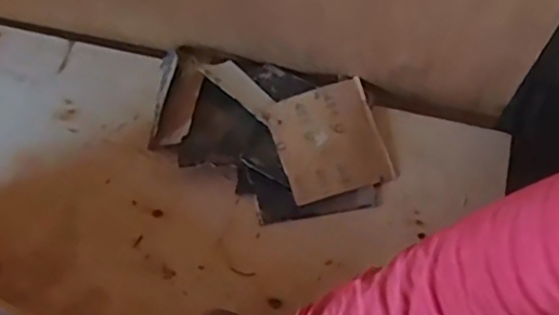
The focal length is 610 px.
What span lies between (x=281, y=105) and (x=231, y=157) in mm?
71

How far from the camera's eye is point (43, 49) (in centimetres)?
67.0

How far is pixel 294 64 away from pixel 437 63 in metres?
0.15

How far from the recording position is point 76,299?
55.2 cm

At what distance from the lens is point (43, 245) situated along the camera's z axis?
574 millimetres

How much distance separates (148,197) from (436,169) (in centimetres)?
27.8

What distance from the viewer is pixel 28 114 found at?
636mm

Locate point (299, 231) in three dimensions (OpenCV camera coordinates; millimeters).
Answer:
(19, 68, 569)

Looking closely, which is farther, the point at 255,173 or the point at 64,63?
the point at 64,63

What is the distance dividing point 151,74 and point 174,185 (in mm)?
130

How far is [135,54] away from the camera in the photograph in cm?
66.1

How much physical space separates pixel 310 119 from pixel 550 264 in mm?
312

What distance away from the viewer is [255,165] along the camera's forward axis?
58.2cm

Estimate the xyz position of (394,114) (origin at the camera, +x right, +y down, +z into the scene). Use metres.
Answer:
(0.118, -0.044, 0.614)

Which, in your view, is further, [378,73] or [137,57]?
[137,57]

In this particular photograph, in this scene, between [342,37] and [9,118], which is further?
[9,118]

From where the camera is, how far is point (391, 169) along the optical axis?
0.58 metres

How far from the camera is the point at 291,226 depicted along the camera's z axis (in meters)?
0.57

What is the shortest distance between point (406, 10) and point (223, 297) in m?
0.29

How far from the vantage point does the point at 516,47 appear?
483mm

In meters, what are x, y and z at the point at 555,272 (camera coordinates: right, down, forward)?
(0.148, 0.062, 0.319)
